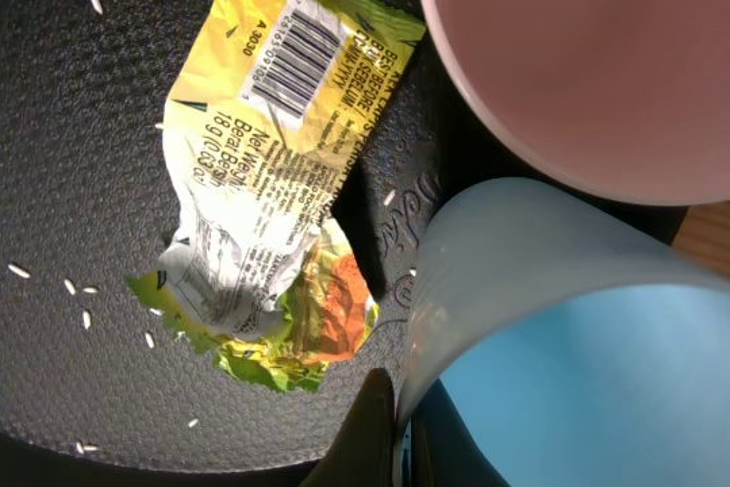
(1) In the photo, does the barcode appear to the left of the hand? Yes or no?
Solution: yes
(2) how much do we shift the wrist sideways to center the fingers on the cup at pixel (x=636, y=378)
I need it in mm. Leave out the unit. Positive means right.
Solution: +59
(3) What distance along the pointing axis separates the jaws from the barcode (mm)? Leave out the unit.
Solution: 55
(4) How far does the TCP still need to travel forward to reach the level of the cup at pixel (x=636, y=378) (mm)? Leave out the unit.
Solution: 14
